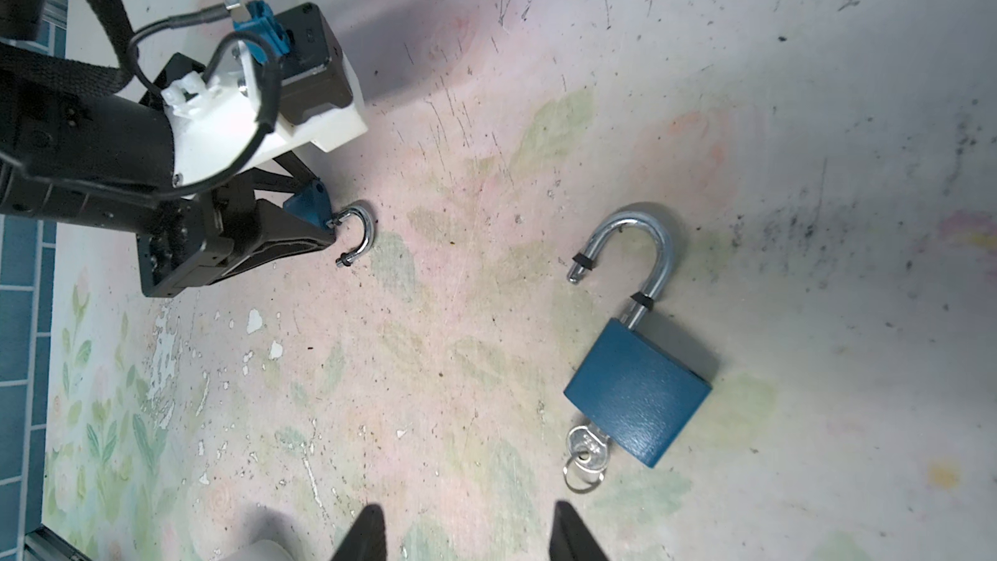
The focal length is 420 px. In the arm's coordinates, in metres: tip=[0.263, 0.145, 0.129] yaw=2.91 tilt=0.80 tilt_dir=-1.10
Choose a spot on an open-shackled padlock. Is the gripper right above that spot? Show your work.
Open-shackled padlock: pixel (638, 395)
Going straight down, the gripper lands at: (594, 432)
Gap right in the picture ≈ 0.021 m
Gap up in the picture ≈ 0.017 m
Picture right, in the arm's axes = (cos(yaw), sin(yaw)) = (cos(2.91), sin(2.91)) = (-0.973, 0.230)
Picture up, in the arm's axes = (-sin(yaw), cos(yaw)) = (-0.230, -0.973)
Move = gap right × picture right + gap up × picture up = 0.021 × (-0.973, 0.230) + 0.017 × (-0.230, -0.973) = (-0.024, -0.012) m
Target = tip + move = (0.263, 0.145) + (-0.024, -0.012) = (0.239, 0.133) m
Distance to move = √((-0.024)² + (-0.012)²) = 0.027 m
Lined up (within 0.02 m)? 0.027 ≥ 0.02, so no
